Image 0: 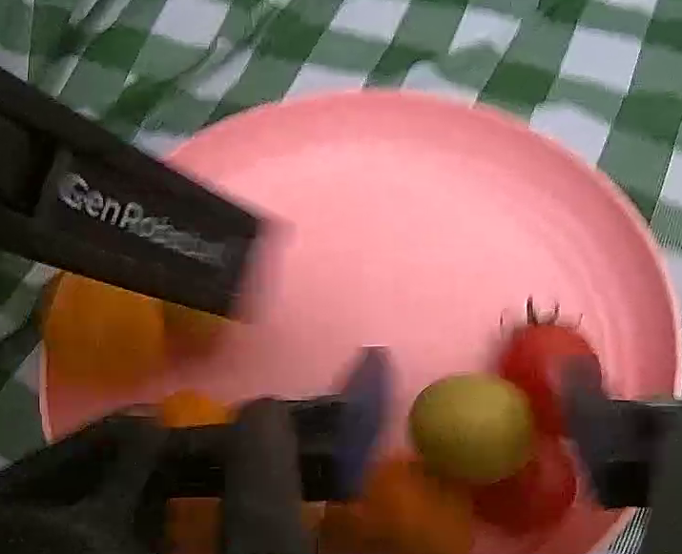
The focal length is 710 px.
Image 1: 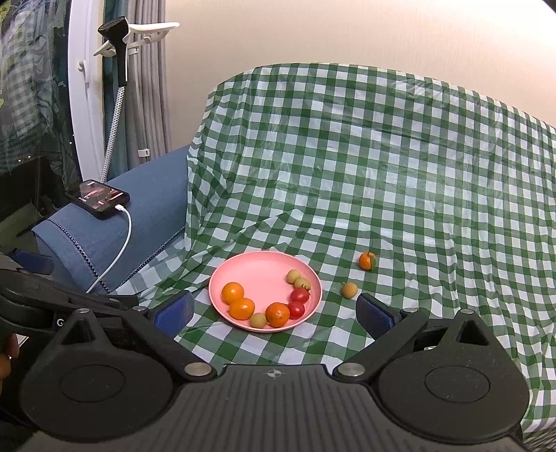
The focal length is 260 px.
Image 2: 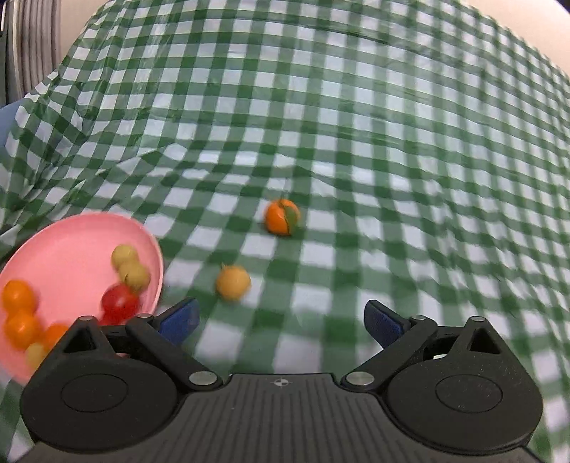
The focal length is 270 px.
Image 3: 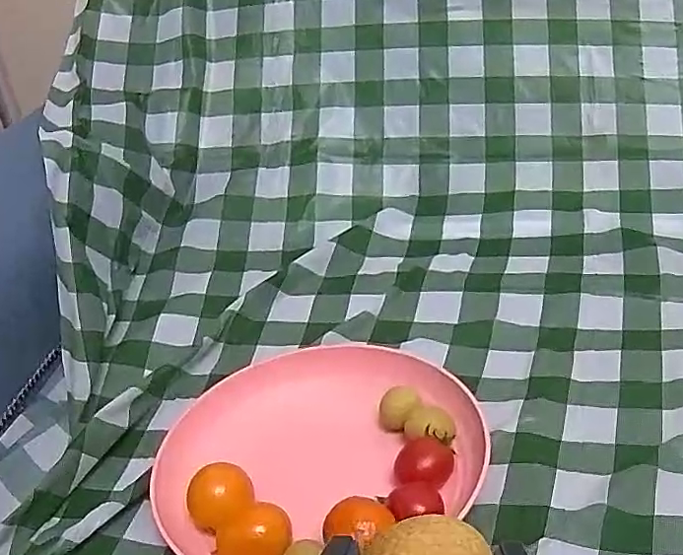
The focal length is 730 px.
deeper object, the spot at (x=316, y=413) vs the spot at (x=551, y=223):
The spot at (x=551, y=223).
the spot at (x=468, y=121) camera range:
67.3 cm.
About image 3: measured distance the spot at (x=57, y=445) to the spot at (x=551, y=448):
31.1 cm.
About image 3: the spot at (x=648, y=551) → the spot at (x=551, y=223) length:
33.4 cm.
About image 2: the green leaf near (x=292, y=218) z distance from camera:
27.4 cm.
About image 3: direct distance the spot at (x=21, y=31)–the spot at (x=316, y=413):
93.0 cm.
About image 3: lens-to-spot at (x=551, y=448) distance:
40.6 cm.
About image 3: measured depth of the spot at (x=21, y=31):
107.0 cm.
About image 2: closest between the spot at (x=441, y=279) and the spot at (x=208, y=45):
The spot at (x=441, y=279).
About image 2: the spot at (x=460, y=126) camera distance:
39.7 cm.
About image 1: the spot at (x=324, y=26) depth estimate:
67.9 cm.
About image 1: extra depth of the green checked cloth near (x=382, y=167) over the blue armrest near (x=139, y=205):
23.7 cm.
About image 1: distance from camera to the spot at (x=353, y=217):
67.2 cm.
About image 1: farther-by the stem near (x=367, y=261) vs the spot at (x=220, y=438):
47.8 cm.
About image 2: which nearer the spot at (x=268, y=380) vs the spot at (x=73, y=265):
The spot at (x=268, y=380).
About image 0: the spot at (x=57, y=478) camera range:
8.2 cm.
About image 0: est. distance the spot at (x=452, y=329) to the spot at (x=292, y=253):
6.3 cm.
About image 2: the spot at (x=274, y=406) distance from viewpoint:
4.8 cm.
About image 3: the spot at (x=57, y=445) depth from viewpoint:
44.9 cm.
